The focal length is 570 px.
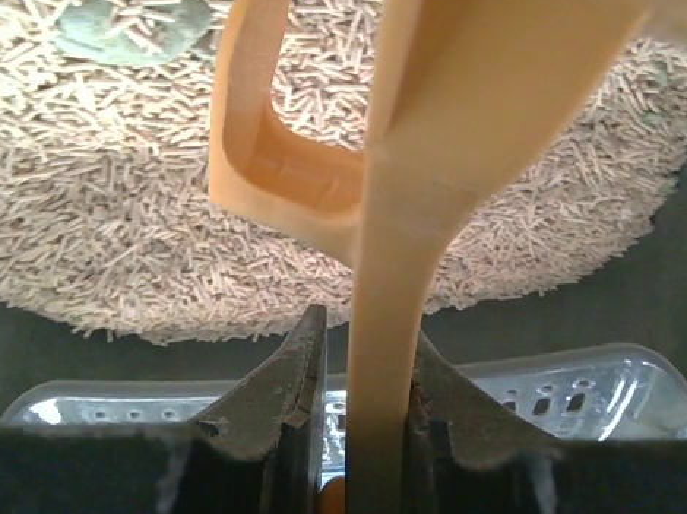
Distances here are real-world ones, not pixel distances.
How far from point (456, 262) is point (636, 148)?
6.7 centimetres

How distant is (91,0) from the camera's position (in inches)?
4.56

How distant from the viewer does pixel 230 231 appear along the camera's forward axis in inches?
7.14

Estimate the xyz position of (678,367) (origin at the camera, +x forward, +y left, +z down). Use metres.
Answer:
(0.180, -0.109, 0.036)

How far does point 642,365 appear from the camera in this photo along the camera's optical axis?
5.81 inches

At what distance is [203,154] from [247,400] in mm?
93

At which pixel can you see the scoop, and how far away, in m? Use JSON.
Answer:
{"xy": [439, 119], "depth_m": 0.067}

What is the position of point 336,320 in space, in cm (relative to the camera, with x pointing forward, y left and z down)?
(22.3, 0.2, 2.5)

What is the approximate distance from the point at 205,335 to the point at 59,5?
0.128m

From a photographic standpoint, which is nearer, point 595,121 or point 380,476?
point 380,476

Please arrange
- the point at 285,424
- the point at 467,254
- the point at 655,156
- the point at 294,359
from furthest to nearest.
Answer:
the point at 467,254 > the point at 655,156 > the point at 294,359 > the point at 285,424

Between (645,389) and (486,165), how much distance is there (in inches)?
4.46

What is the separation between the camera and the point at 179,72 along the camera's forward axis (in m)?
0.141

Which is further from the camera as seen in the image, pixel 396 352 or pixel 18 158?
pixel 18 158

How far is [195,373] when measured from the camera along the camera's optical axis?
0.217 meters

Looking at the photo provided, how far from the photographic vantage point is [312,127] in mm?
154

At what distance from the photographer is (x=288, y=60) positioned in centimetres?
13.8

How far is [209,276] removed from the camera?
18.8cm
